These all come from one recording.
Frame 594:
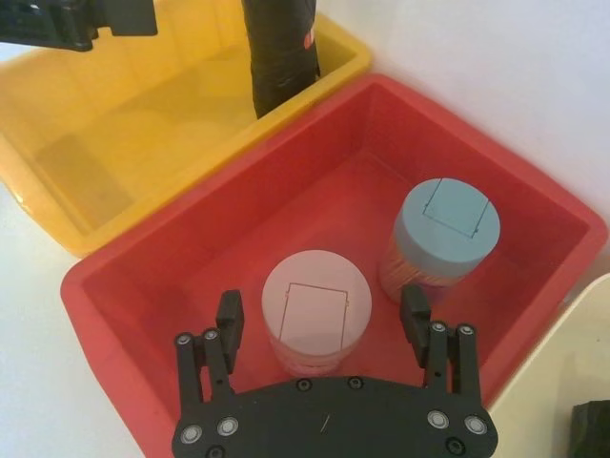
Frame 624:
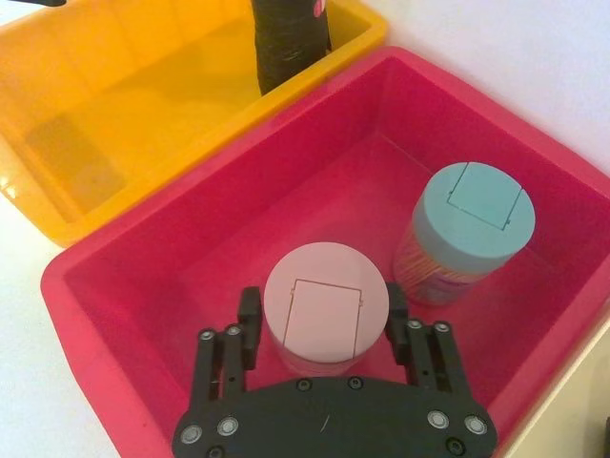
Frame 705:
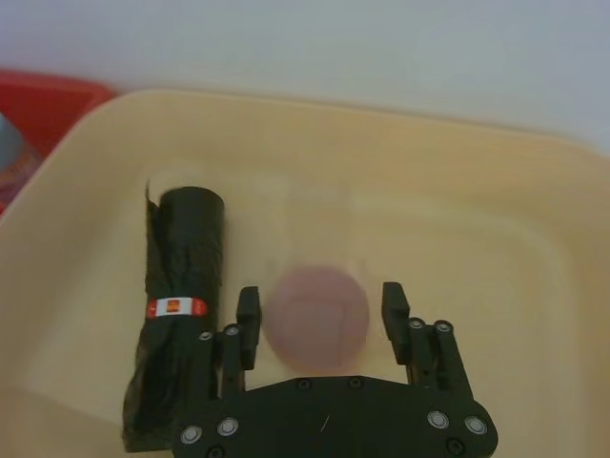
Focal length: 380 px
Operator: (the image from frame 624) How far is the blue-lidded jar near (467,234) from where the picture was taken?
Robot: 0.160 meters.
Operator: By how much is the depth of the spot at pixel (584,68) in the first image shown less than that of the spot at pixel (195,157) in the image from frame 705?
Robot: 0.114 meters.
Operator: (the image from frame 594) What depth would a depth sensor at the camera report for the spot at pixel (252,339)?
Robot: 0.240 meters.
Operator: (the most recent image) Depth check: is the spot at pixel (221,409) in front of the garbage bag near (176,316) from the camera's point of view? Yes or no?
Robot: Yes.
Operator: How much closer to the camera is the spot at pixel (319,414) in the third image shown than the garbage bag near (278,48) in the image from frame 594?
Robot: 0.134 meters.
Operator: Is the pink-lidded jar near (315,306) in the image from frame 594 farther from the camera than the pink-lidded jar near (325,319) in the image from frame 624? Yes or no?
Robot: Yes.
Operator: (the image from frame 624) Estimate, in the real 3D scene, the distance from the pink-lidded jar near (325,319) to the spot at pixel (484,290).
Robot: 0.133 meters.
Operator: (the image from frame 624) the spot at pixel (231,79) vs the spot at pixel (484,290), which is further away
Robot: The spot at pixel (231,79).
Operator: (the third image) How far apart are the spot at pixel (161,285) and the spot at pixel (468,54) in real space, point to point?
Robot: 0.222 meters.
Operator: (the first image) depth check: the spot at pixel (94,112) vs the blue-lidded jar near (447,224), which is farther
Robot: The spot at pixel (94,112).
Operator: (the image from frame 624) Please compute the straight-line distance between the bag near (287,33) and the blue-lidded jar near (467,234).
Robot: 0.157 meters.
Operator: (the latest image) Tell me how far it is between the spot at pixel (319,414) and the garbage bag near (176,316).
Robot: 0.138 meters.
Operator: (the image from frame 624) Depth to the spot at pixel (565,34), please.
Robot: 0.188 meters.
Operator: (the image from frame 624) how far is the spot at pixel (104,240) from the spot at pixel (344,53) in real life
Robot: 0.177 meters.
